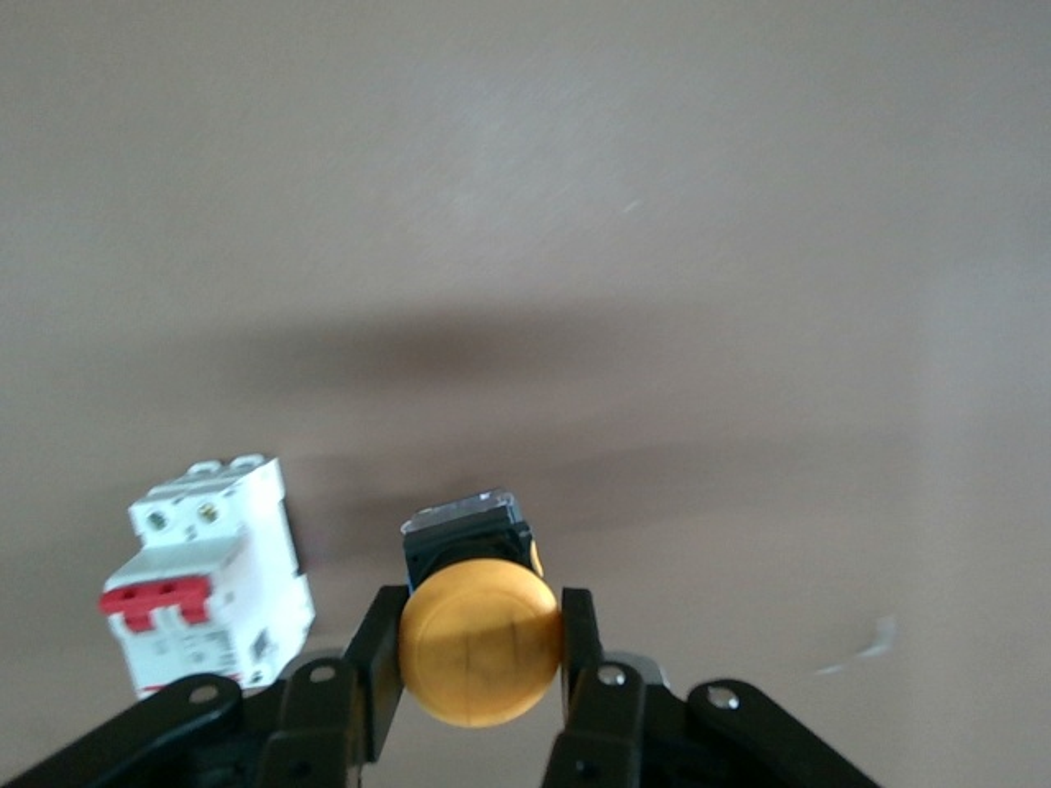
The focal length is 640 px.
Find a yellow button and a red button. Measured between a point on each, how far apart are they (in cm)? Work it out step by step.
Yellow button: at (480, 639), depth ≈ 14.3 cm
Red button: at (137, 600), depth ≈ 19.4 cm
Offset across the image ≈ 11.0 cm
Depth offset = 19.4 − 14.3 = 5.1 cm
Total distance = √(offset across the image² + depth offset²) = √(11.0² + 5.1²) = 12.1 cm
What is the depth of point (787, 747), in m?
0.096
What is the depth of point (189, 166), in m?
0.232
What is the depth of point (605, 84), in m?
0.235
